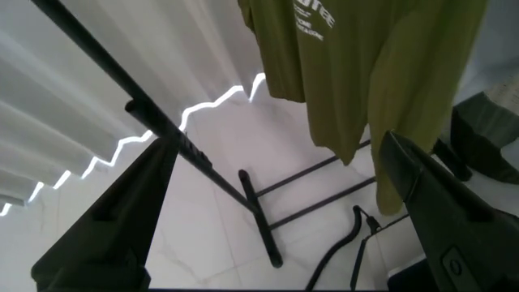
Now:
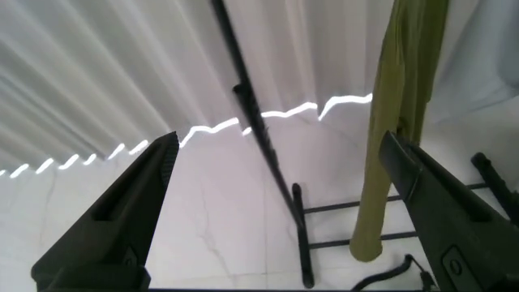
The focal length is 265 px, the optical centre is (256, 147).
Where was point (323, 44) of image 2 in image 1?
[232, 22]
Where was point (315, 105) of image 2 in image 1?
[241, 87]
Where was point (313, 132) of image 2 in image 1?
[247, 113]
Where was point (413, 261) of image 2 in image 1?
[361, 211]
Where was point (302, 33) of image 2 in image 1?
[205, 15]
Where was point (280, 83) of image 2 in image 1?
[199, 72]
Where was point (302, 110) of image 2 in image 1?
[230, 95]
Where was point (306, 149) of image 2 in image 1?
[244, 133]
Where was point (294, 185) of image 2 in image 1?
[240, 172]
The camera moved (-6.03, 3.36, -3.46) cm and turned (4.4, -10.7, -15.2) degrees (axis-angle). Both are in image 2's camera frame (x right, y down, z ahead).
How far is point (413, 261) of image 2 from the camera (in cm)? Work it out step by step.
Same point in image 1: (361, 211)
Lens distortion: small
Without the rotation = (361, 211) rotated by (-4.4, 10.7, 15.2) degrees = (400, 276)
Disparity in y = 276 - 261 = 15 px
Pixels from centre = 276 - 147 = 129 px
Depth = (focal length * move down - pixels from centre * move ahead) / disparity = (265 * 3.36 - 129 * (-3.46)) / 15 = (890.4 - (-446.34)) / 15 = 1336.74 / 15 = 89.1 cm
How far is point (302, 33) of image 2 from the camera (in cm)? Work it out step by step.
Same point in image 1: (205, 15)
Lens distortion: small
Without the rotation = (205, 15) rotated by (-4.4, 10.7, 15.2) degrees = (288, 38)
Disparity in x = 288 - 302 = -14 px
Pixels from centre = 288 - 256 = 32 px
Depth = (focal length * move right - pixels from centre * move ahead) / disparity = (265 * (-6.03) - 32 * (-3.46)) / (-14) = (-1597.95 - (-110.72)) / (-14) = -1487.23 / (-14) = 106.2 cm
